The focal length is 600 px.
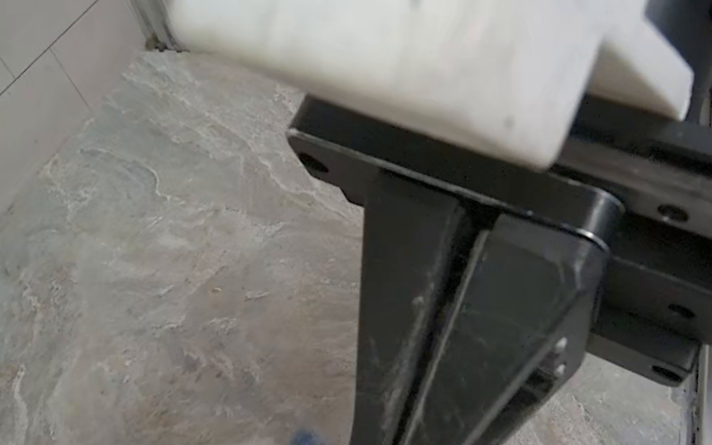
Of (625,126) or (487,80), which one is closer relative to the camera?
(487,80)

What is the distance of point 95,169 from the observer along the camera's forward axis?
2.413 feet

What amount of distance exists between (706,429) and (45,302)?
0.589 m

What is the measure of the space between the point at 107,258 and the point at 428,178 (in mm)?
577

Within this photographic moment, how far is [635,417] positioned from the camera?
40.2 cm

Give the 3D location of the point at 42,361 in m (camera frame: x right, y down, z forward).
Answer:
(-0.279, 0.120, 0.559)

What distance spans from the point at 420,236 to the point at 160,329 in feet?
1.584

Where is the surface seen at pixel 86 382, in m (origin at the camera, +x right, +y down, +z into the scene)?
(-0.231, 0.133, 0.532)

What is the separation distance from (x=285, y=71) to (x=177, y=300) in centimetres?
54.6

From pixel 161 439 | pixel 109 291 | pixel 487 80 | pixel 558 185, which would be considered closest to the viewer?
pixel 487 80

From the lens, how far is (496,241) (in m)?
0.109

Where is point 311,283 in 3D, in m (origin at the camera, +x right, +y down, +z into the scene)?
(-0.039, 0.056, 0.550)

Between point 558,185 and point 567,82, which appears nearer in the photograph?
point 567,82

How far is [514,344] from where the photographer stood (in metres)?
0.107

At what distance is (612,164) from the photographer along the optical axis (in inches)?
4.50

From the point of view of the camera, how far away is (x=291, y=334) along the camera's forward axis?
51.8 cm

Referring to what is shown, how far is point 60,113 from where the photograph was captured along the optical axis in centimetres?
80.8

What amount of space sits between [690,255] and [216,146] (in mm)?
642

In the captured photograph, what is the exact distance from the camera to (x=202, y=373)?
0.511 metres

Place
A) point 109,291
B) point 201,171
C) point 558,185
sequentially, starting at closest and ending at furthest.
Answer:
point 558,185, point 109,291, point 201,171

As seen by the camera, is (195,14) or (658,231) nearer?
(195,14)

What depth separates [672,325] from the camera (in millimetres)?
135
